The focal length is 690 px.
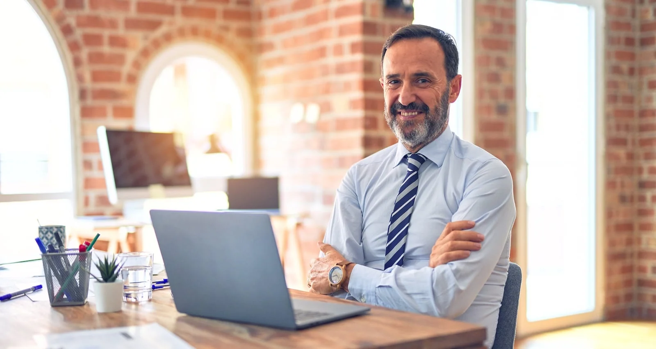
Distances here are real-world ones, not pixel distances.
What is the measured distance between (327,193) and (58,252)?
2.39 m

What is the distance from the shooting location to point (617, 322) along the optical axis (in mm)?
4719

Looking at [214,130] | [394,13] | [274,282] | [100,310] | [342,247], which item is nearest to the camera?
[274,282]

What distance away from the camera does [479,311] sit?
179 cm

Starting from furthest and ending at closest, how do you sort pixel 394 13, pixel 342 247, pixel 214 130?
pixel 214 130 > pixel 394 13 > pixel 342 247

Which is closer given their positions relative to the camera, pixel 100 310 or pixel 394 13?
pixel 100 310

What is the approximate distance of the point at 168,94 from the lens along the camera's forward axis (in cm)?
455

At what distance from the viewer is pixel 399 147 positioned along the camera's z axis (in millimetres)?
2145

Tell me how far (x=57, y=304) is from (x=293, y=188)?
2.71 m

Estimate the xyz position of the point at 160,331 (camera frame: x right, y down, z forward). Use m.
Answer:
(-0.31, 0.29, 1.28)

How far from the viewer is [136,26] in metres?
4.26

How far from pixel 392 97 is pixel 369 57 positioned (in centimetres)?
154

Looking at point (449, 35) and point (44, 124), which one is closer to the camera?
point (449, 35)

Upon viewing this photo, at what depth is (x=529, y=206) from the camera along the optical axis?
4.43 metres

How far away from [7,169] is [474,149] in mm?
3358

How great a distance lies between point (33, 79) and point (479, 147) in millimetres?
3123

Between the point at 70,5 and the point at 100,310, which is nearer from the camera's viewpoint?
the point at 100,310

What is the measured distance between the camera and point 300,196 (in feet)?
13.6

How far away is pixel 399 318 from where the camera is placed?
1.35 meters

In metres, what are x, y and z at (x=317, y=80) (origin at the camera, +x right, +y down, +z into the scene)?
(-0.06, -0.54, 3.96)

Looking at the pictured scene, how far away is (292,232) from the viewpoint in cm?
388

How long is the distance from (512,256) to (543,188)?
1.89ft

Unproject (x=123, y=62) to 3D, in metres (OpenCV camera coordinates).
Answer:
(-1.25, -0.69, 4.20)
